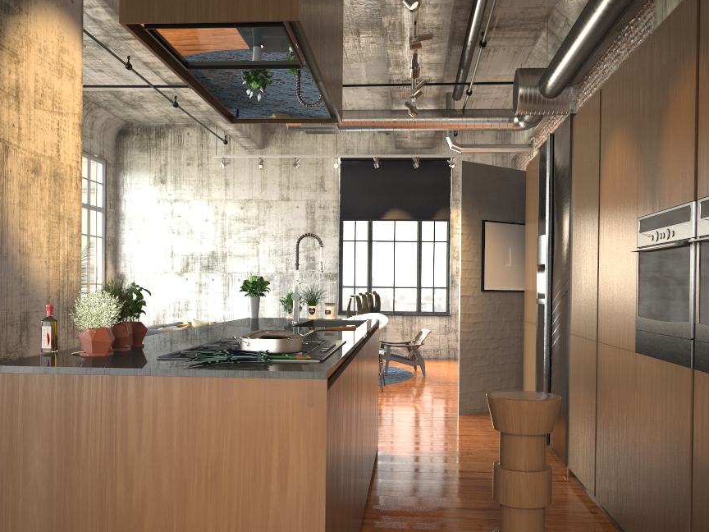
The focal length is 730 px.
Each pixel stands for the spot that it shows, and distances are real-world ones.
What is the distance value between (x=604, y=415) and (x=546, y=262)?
229 cm

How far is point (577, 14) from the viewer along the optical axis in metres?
9.38

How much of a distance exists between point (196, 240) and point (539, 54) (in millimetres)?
8791

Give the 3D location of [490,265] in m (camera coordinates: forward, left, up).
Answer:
(9.19, -1.72, 0.00)

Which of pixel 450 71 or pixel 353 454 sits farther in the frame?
pixel 450 71

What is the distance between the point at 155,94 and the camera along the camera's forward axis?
1427 cm

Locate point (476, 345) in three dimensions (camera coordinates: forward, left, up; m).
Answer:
(9.05, -1.52, -0.99)

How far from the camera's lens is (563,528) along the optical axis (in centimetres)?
468

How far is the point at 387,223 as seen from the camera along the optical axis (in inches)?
648

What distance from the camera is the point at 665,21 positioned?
392 centimetres

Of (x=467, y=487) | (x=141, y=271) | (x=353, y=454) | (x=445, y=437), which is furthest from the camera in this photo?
(x=141, y=271)

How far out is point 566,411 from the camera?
6048mm

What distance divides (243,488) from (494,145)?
1162 centimetres

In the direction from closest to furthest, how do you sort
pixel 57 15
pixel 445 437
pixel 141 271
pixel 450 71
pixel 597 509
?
pixel 597 509 → pixel 57 15 → pixel 445 437 → pixel 450 71 → pixel 141 271

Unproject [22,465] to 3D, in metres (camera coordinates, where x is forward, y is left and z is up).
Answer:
(2.60, 1.20, -0.72)

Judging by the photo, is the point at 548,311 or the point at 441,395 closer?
the point at 548,311

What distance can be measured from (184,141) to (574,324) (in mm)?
12712

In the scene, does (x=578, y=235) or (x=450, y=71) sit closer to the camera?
(x=578, y=235)

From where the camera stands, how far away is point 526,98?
10.2 metres

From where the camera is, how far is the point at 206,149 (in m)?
16.7

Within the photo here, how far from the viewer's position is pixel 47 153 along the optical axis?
6.25 meters

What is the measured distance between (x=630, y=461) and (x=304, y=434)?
264 centimetres

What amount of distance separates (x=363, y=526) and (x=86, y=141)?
42.2 ft
